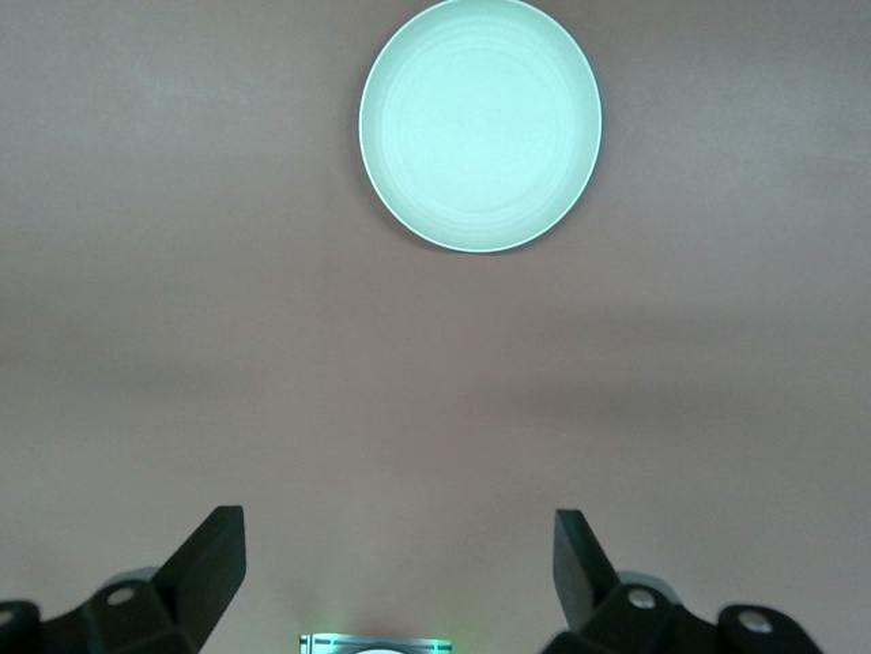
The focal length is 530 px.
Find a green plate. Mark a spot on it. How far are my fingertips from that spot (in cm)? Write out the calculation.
Where the fingertips would meet: pixel (404, 521), depth ~ 16.4 cm
Green plate: pixel (478, 124), depth ~ 50.6 cm
Forward = object depth - fingertip depth = 50.6 - 16.4 = 34.2 cm
Right of the fingertips ~ 4.9 cm
Down from the fingertips ~ -25.7 cm
Distance = sqrt(forward**2 + right**2 + down**2) = sqrt(34.2**2 + 4.9**2 + (-25.7)**2) = 43.1 cm
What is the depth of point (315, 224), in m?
0.532
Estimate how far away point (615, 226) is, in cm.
53.6
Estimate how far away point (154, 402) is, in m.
0.581
